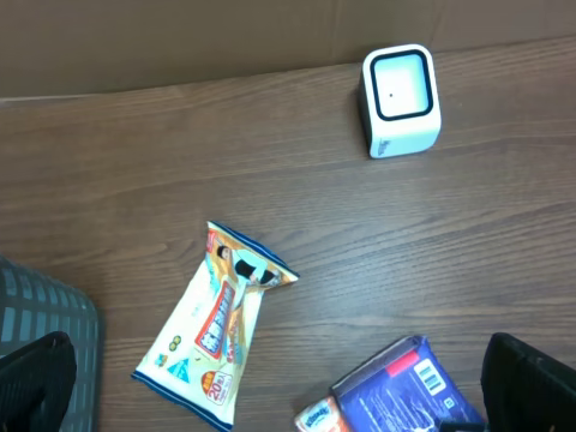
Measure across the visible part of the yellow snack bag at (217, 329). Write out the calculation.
Real span ~ 21.0 cm
Edge pixels: (180, 403), (260, 244)
Span in pixels = sqrt((260 - 180)**2 + (403 - 244)**2) = 178 px
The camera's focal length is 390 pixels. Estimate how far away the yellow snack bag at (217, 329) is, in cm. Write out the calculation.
Distance = focal length * real span / span in pixels = 390 * 21.0 / 178 = 46.0 cm
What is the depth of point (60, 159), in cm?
59.9
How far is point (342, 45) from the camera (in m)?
0.57
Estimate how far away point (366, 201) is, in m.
0.54
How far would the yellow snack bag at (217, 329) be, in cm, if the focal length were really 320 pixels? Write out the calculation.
Distance = focal length * real span / span in pixels = 320 * 21.0 / 178 = 37.8 cm
